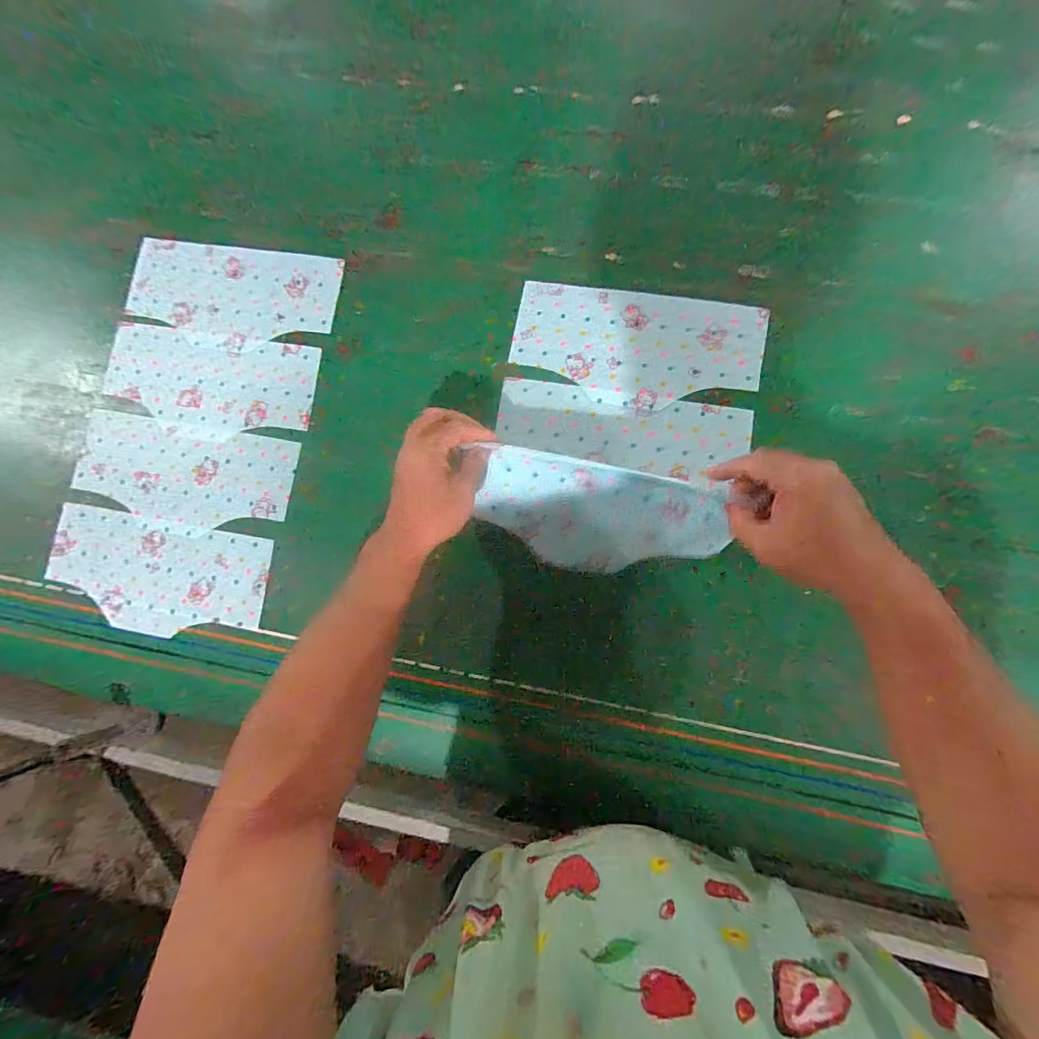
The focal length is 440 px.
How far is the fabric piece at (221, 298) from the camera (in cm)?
56.8
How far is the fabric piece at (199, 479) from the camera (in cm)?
54.9
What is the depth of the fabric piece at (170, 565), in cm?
53.9
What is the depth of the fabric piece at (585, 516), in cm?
46.9
